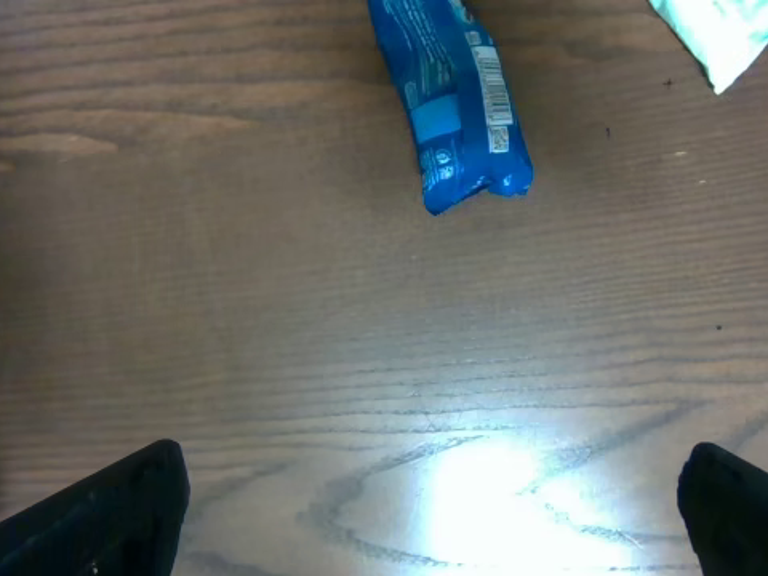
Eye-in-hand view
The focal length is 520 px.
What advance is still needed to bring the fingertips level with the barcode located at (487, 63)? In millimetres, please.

183

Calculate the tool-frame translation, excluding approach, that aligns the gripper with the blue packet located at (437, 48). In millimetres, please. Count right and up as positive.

(4, 67)

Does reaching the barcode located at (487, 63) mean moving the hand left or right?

right

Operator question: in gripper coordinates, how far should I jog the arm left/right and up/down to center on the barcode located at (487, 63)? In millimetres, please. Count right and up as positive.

(26, 61)

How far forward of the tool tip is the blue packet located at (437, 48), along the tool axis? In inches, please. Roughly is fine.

7

